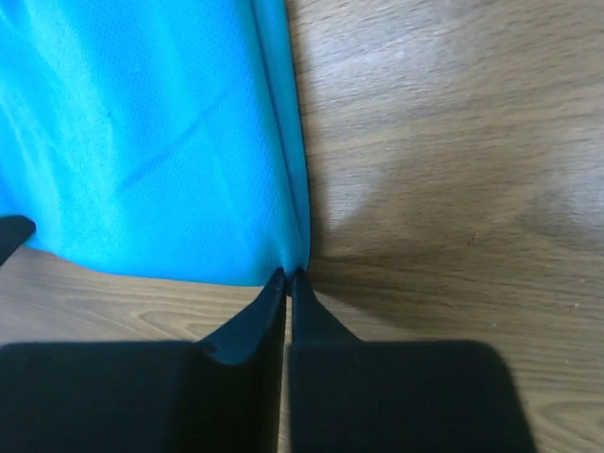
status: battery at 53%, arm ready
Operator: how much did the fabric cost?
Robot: can't tell from a photo
Operator: I need to know: is the teal t-shirt at column 142, row 132 over 280 mm from the camera?
Robot: No
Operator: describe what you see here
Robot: a black gripper is at the edge of a bright blue folded cloth lying on a brown wood-grain surface.
Operator: Could you estimate how far the point at column 285, row 91 is from the camera? Measure in mm. Number only.
Robot: 117
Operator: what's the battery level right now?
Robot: 53%
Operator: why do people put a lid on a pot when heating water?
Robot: it keeps the heat in so the water boils faster.
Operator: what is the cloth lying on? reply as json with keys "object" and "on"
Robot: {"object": "cloth", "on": "wood-grain surface"}
